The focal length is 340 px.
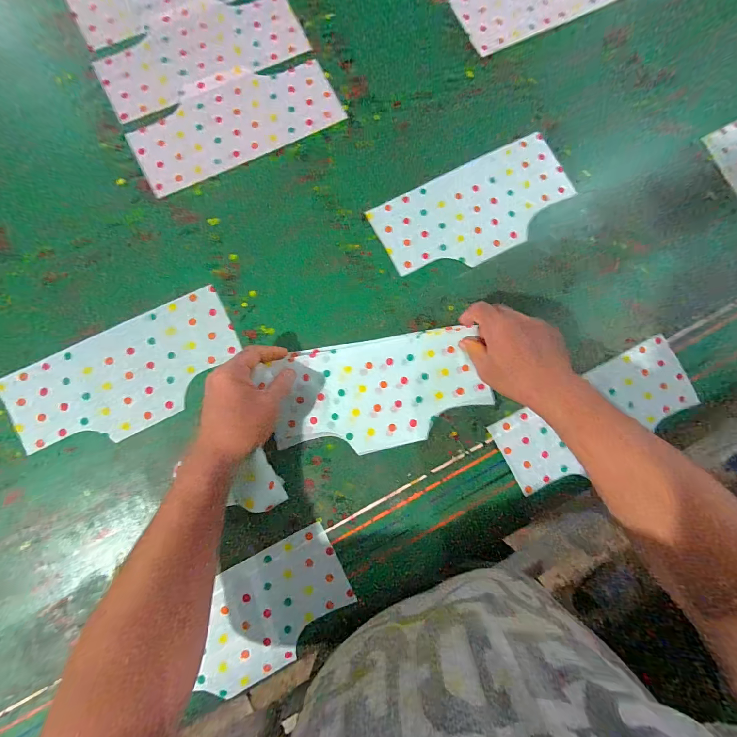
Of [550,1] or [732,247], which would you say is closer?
[732,247]

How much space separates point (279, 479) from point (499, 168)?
0.530 meters

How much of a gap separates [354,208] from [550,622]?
1.677ft

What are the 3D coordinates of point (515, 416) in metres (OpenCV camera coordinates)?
(0.196, 0.064, 0.453)

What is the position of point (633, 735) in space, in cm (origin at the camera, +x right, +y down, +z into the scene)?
(14.8, 20.5, 18.9)

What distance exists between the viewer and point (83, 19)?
1.614 ft

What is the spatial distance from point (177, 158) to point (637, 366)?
706 millimetres

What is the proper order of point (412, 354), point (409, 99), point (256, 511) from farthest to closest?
1. point (409, 99)
2. point (412, 354)
3. point (256, 511)

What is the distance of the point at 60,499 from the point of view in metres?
0.422

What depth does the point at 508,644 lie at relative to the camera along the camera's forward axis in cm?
26.0

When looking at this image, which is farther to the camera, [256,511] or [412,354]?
[412,354]

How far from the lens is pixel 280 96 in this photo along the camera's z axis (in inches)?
19.35

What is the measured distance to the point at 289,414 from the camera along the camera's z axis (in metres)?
0.422

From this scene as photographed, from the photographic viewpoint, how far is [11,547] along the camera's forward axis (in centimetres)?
40.9

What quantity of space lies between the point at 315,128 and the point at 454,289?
312mm

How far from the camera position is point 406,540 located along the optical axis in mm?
434

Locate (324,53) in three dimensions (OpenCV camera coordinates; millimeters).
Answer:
(-66, -467, 502)

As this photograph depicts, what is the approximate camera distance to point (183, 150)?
47.3 cm

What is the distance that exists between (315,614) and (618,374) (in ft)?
1.677

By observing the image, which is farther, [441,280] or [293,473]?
[441,280]

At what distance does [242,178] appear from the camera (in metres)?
0.473

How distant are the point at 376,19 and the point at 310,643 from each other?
880 millimetres

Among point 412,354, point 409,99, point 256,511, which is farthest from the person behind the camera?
point 409,99
